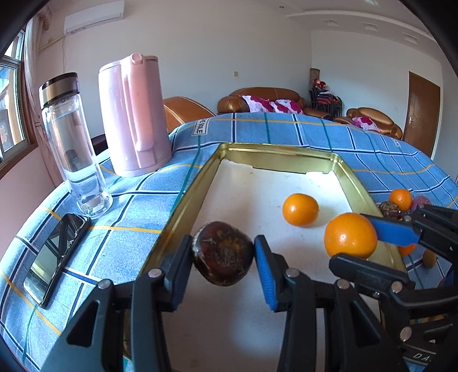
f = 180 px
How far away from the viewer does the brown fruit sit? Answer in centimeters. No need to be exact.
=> 10
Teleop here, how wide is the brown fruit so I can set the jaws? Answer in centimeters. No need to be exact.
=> 4
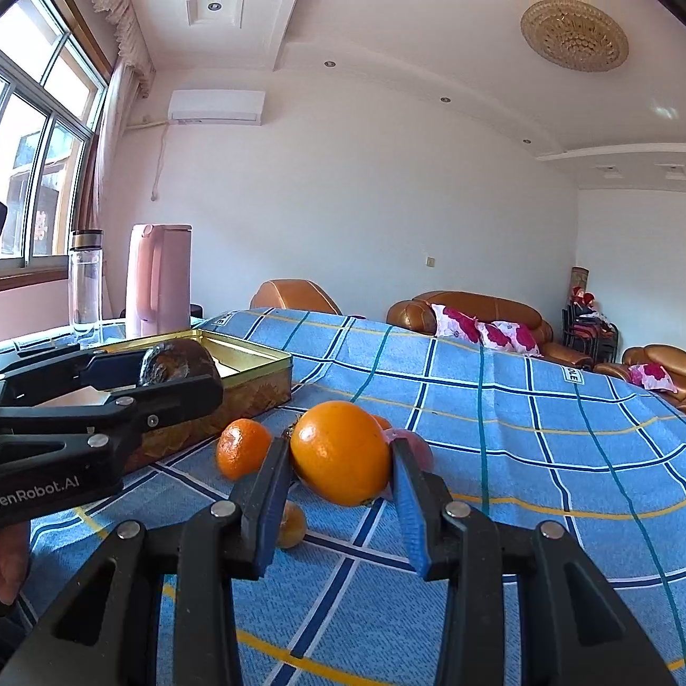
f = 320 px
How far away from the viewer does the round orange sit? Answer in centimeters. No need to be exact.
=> 10
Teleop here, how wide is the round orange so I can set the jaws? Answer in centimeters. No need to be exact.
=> 3
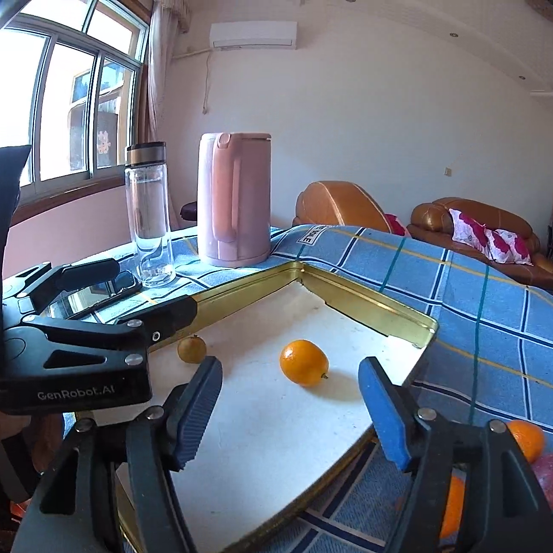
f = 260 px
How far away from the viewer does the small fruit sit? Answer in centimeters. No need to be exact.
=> 22
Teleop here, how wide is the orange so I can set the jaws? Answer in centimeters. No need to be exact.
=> 4
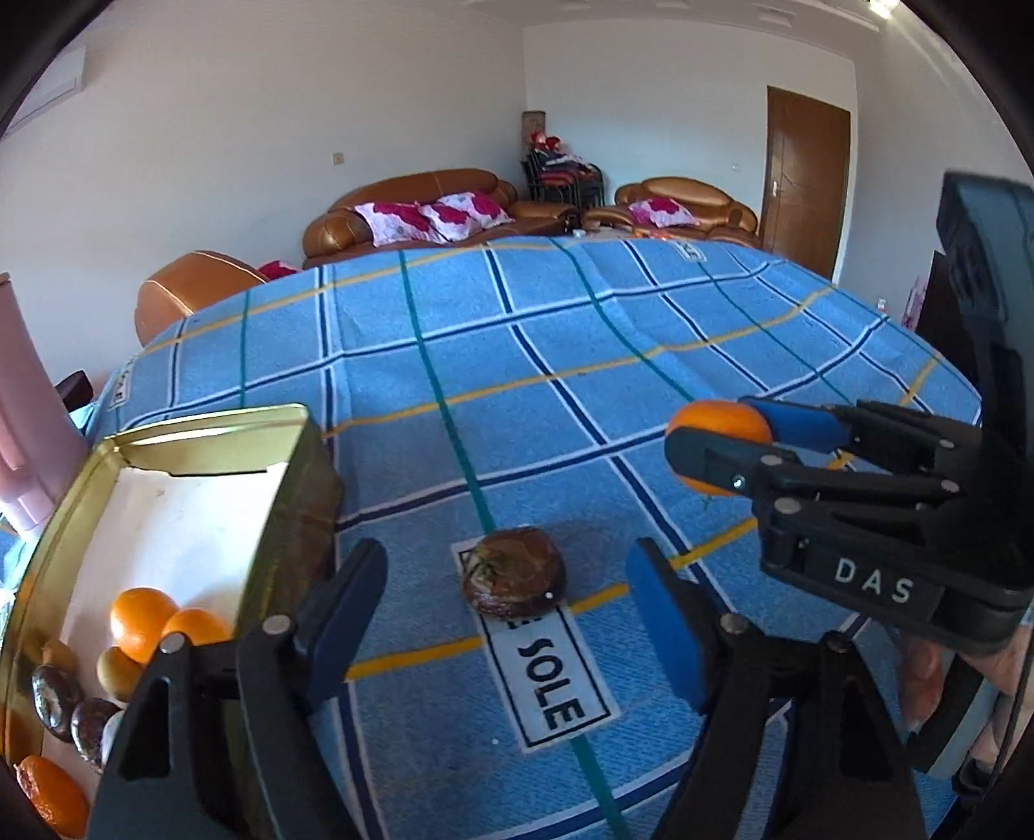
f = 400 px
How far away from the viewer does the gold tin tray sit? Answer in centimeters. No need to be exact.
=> 17
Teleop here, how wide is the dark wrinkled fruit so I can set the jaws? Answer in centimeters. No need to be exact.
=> 4
